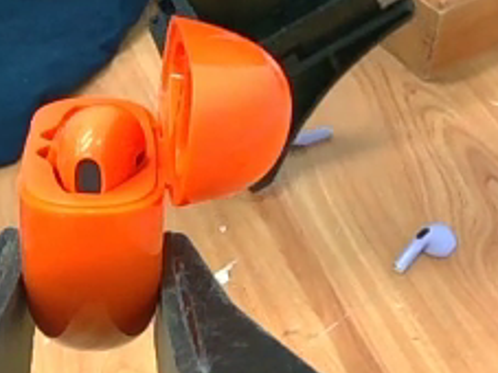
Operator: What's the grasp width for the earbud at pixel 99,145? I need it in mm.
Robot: Roughly 13 mm
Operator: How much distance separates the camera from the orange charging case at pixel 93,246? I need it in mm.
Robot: Roughly 111 mm
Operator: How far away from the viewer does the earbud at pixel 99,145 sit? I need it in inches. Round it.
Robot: Roughly 5 in
